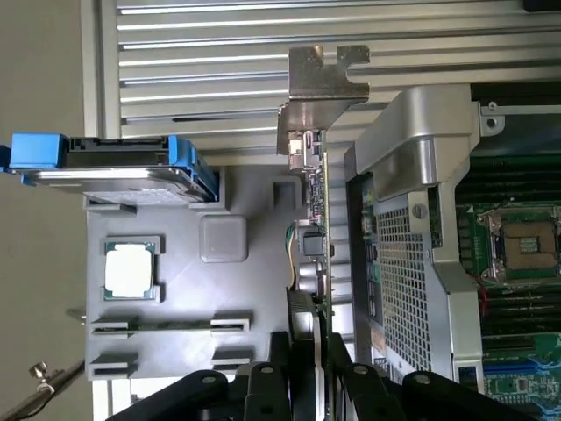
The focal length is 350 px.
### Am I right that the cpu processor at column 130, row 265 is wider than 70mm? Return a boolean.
False

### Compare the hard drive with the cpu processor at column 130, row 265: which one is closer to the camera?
hard drive

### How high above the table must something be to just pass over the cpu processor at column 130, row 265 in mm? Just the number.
15

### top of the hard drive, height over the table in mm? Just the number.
160

